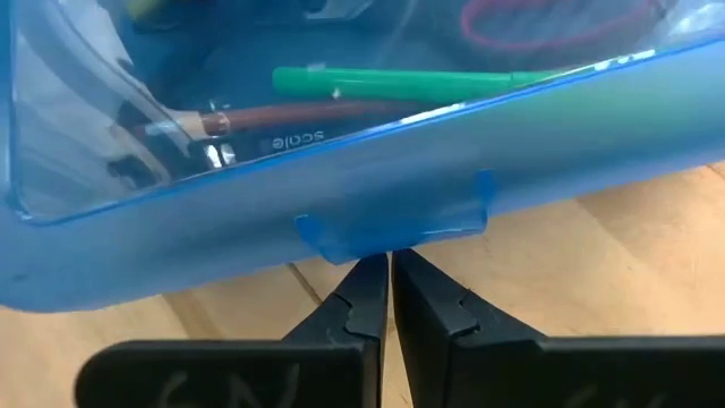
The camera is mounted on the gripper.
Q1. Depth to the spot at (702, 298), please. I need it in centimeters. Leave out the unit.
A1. 11.1

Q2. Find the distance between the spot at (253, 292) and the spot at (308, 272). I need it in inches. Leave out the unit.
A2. 0.9

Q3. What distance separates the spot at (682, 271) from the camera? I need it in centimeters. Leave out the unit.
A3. 11.3

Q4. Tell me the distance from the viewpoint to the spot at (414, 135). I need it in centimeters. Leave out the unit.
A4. 7.4

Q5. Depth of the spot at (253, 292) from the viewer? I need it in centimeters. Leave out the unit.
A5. 13.2

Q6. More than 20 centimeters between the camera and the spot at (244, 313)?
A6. nope

